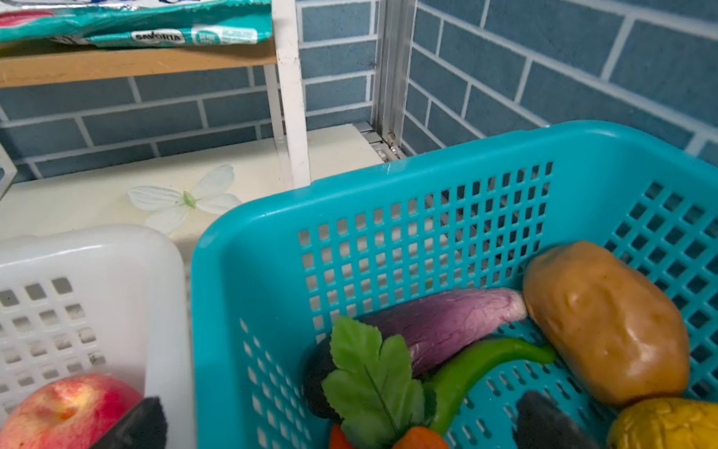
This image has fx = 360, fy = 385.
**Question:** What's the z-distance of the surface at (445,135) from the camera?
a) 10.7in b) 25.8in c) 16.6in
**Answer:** c)

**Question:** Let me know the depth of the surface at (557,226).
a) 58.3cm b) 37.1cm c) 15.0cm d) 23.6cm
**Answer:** d)

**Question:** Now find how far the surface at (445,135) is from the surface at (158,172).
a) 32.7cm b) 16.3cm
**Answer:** a)

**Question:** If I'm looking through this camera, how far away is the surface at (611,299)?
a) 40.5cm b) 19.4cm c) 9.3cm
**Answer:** b)

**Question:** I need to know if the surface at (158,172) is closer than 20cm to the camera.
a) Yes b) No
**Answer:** b)

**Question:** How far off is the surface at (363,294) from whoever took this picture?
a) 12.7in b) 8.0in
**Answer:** b)

